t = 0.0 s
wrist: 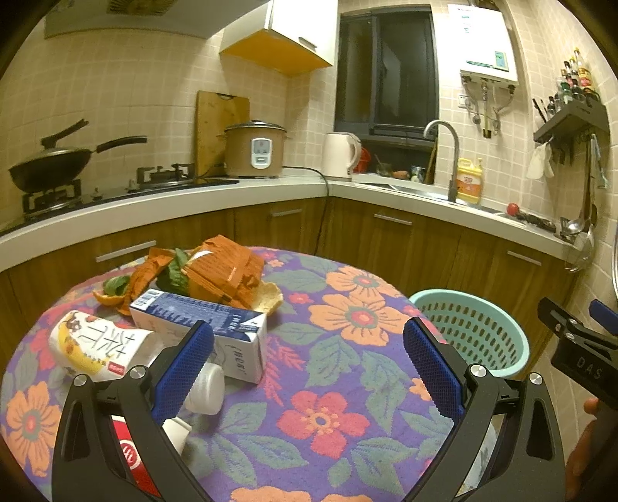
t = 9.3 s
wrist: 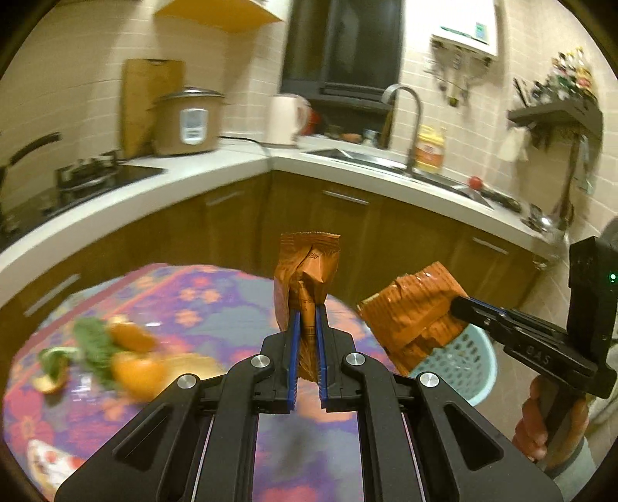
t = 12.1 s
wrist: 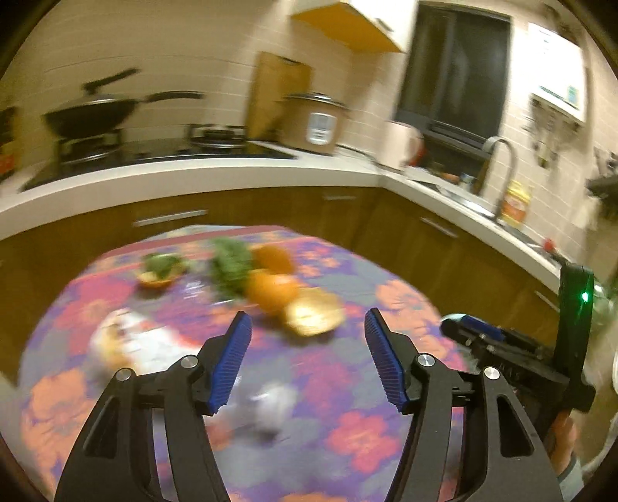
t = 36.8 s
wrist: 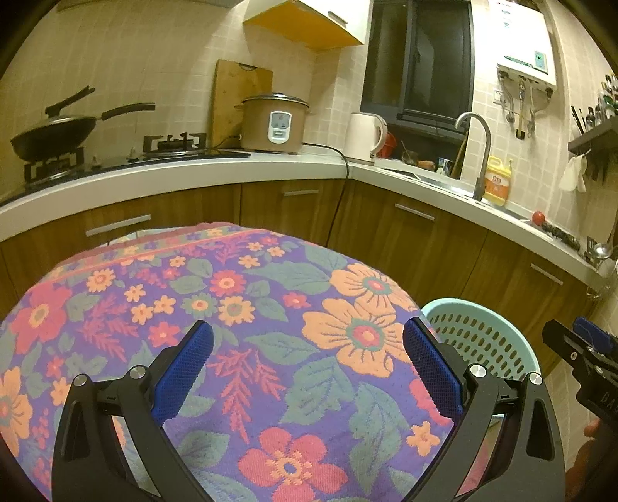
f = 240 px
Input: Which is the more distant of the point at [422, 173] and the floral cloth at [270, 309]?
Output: the point at [422, 173]
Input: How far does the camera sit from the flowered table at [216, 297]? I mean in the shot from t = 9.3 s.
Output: around 312 millimetres
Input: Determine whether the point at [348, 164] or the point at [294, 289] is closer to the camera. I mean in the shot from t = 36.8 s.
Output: the point at [294, 289]
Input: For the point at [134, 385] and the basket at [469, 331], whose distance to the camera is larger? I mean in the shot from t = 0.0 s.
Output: the basket at [469, 331]
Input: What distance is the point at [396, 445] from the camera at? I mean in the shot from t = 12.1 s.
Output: around 161 millimetres
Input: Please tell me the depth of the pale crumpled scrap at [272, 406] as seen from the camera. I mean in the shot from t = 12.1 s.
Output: around 185 millimetres
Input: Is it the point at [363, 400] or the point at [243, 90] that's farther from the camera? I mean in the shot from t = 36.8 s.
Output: the point at [243, 90]
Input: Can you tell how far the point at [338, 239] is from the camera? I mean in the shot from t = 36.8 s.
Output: around 930 millimetres
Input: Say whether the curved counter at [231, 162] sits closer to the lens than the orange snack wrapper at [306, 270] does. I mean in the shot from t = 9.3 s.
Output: no
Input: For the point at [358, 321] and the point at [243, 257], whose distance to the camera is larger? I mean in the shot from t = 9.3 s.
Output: the point at [243, 257]
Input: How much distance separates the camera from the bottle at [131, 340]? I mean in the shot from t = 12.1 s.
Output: around 197 millimetres
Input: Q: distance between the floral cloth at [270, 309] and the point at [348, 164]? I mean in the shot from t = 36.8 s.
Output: around 666 millimetres
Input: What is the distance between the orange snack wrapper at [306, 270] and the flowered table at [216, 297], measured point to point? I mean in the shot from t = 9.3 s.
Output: around 234 millimetres
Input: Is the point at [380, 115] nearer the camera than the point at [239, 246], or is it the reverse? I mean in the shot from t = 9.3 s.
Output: the point at [239, 246]
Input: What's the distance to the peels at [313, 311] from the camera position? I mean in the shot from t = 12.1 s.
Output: around 265 millimetres
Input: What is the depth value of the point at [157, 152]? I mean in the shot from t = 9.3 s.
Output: around 664 millimetres
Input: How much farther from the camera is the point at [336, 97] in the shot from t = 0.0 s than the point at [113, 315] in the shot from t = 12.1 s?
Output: 1211 millimetres
